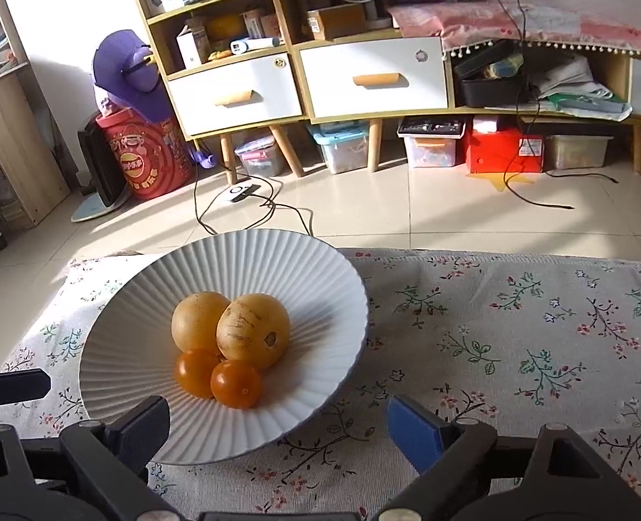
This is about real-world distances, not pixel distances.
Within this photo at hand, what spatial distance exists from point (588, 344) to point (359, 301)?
0.168m

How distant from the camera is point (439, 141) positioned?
1058 millimetres

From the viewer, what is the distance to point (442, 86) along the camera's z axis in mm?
940

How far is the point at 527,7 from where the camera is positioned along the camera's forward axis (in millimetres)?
816

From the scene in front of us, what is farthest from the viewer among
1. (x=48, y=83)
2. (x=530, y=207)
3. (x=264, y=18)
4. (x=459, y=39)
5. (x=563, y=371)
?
(x=48, y=83)

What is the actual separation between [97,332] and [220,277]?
0.358ft

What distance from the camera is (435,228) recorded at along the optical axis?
910 millimetres

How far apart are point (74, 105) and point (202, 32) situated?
79.3cm

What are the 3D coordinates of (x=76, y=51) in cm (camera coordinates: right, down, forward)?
(-90.7, -85.1, 123.7)

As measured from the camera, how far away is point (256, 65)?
974 mm

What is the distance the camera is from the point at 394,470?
197 millimetres

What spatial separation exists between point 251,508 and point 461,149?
1.116 m

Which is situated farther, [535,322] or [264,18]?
[264,18]

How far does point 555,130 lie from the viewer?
0.937m

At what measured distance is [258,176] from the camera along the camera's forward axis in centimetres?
124.9

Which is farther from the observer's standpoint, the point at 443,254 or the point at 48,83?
the point at 48,83

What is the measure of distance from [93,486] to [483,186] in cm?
109.8

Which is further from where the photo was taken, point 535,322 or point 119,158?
point 119,158

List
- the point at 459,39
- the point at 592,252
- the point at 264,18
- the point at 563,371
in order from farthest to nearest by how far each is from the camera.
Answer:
the point at 264,18 > the point at 459,39 > the point at 592,252 > the point at 563,371

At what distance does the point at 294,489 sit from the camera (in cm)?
19.4

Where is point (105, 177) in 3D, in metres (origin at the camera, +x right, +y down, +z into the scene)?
(-0.721, -0.300, 1.247)

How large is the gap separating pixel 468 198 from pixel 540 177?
0.253m

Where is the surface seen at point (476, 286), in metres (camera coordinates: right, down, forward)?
(0.120, 0.017, 0.299)
